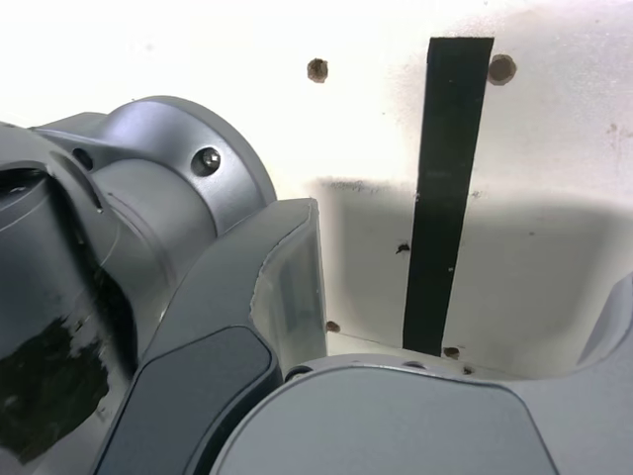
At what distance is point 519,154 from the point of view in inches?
5.44

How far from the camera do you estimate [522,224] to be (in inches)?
5.94

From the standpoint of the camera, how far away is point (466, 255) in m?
0.167

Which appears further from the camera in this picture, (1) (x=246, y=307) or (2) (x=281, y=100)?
(2) (x=281, y=100)

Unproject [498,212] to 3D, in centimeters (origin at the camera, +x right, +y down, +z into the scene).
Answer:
(7.3, -1.0, 15.2)

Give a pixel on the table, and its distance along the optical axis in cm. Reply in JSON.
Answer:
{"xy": [554, 130], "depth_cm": 13.0}

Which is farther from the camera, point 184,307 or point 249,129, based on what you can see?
point 249,129

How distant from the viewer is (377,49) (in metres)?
0.136

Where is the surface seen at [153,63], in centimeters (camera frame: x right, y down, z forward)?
(-7.1, -7.7, 17.0)

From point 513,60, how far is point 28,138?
0.491 feet

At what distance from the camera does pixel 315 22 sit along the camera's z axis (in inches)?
5.46

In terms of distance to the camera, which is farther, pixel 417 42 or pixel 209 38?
pixel 209 38

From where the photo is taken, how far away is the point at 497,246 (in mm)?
159

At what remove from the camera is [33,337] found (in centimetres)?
10.6

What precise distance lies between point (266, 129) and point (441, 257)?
9.6cm

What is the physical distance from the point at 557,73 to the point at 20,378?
18.4 centimetres

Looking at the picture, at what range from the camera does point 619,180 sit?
13.1 cm

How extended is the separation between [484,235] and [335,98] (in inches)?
3.23
